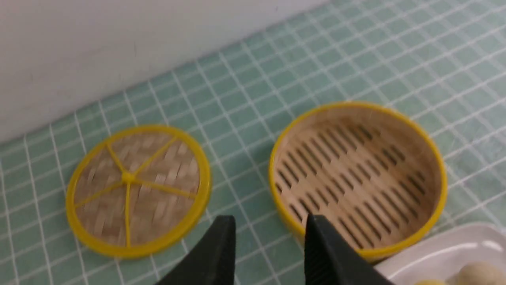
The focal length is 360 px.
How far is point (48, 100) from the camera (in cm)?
61.6
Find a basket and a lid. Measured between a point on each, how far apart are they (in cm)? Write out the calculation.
Basket: at (431, 158), depth ≈ 46.5 cm
Lid: at (136, 190), depth ≈ 52.5 cm
Offset across the image ≈ 40.4 cm
Depth offset = 52.5 - 46.5 = 6.0 cm
Distance = √(offset across the image² + depth offset²) = √(40.4² + 6.0²) = 40.8 cm
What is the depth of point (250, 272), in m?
0.481
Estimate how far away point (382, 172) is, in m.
0.493
